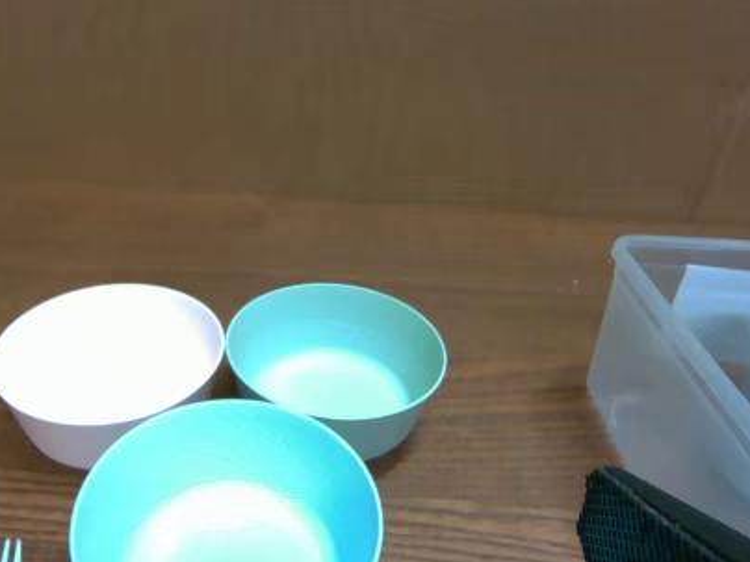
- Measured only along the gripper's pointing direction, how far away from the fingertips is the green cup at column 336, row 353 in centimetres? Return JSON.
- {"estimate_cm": 25.4}
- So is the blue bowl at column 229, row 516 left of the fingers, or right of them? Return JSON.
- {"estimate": "left"}
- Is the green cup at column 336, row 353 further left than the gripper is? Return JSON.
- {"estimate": false}
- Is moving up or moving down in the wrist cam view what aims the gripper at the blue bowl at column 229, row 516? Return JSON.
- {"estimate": "down"}
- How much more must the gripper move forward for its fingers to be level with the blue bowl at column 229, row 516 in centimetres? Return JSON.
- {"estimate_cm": 13.0}
